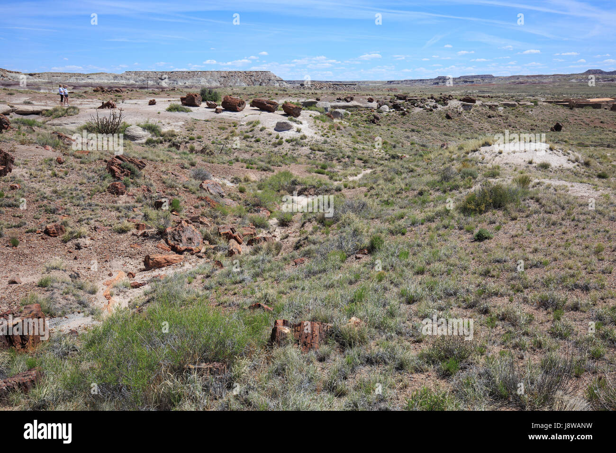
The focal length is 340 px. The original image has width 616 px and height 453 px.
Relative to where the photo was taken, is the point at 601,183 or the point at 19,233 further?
the point at 601,183

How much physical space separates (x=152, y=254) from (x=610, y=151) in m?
28.6

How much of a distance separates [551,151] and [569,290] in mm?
12256

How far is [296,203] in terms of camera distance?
642 inches

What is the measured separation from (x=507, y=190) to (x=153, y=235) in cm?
1202

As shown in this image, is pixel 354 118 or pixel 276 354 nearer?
pixel 276 354

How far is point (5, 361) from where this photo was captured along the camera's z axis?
5.23 m

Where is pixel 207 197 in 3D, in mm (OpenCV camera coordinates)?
(-4359, -1247, 14609)

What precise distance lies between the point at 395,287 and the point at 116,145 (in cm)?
1663

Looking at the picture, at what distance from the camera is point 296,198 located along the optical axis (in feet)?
55.6

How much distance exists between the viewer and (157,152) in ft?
59.7

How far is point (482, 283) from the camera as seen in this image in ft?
22.7

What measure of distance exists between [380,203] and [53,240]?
11455 mm

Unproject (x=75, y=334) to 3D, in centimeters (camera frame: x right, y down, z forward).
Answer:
(-458, 213, 662)

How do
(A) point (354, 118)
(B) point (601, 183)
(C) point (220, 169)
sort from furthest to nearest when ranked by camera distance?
(A) point (354, 118)
(C) point (220, 169)
(B) point (601, 183)

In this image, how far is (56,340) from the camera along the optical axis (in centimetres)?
629

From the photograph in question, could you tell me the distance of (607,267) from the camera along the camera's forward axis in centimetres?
678

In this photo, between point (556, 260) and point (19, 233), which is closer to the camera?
point (556, 260)

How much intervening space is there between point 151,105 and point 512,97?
70404 millimetres

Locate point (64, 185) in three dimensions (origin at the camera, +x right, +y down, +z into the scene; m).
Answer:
(-9.19, -1.53, 12.68)

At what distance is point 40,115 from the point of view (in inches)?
1035

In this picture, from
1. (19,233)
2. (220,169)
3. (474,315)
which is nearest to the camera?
(474,315)

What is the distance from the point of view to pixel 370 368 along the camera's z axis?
4594 millimetres
